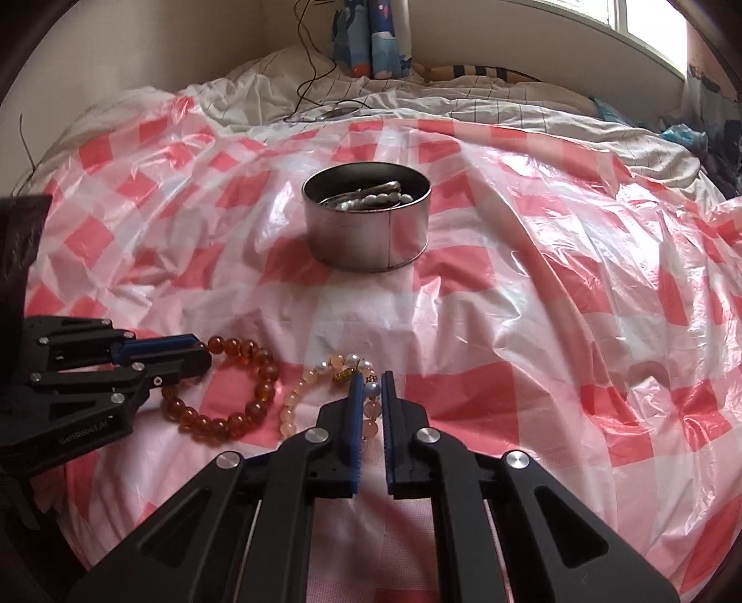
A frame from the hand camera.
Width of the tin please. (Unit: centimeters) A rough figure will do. Something like 9 centimeters.
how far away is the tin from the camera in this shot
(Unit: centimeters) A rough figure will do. Roughly 18 centimeters.
